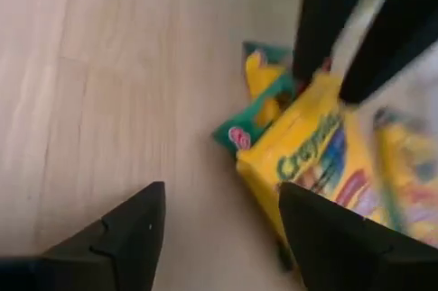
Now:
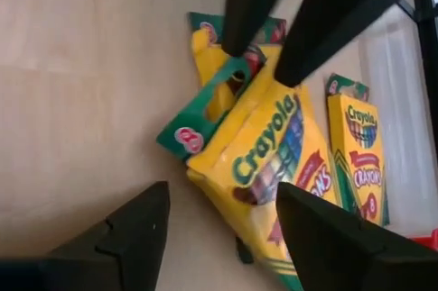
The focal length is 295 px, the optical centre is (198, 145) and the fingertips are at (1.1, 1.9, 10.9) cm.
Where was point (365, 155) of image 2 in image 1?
[422, 190]
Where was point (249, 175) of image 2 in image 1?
[292, 175]
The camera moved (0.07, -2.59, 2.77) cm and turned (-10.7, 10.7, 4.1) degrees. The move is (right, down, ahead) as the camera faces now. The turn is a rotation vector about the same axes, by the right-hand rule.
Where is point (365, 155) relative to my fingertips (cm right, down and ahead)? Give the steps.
Same point in image 1: (422, 190)
Lens distortion: small
With the camera's turn undone = (422, 190) rotated by (10.7, -10.7, -4.1) degrees = (345, 120)
Disparity in y = 120 − 155 = -35 px
Pixels from centre = 120 − 145 = -25 px
Depth = (focal length × move down − pixels from centre × move ahead) / disparity = (295 × (-2.59) − (-25) × 2.77) / (-35) = (-764.05 − (-69.25)) / (-35) = -694.8 / (-35) = 19.9 cm
Right of the camera ≈ 11.4 cm
Down from the camera ≈ 0.6 cm
Offset = (right, down, depth) − fingertips = (11.4, 0.6, 19.9) − (1.1, 1.9, 10.9) = (10.3, -1.3, 9.0) cm
Between the fingers? no
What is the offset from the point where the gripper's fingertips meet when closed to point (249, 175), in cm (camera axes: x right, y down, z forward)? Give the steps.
Same point in image 1: (292, 175)
Lens distortion: small
With the camera's turn undone = (292, 175) rotated by (10.7, -10.7, -4.1) degrees = (234, 115)
Disparity in y = 115 − 175 = -60 px
Pixels from centre = 115 − 145 = -30 px
Depth = (focal length × move down − pixels from centre × move ahead) / disparity = (295 × (-2.59) − (-30) × 2.77) / (-60) = (-764.05 − (-83.1)) / (-60) = -680.95 / (-60) = 11.3 cm
Right of the camera = (x − centre x) × depth / focal length = (249 − 198) × 11.3 / 295 = 2.0 cm
Down from the camera = (y − centre y) × depth / focal length = (175 − 145) × 11.3 / 295 = 1.1 cm
Offset = (right, down, depth) − fingertips = (2.0, 1.1, 11.3) − (1.1, 1.9, 10.9) = (0.9, -0.8, 0.4) cm
Between the fingers? maybe
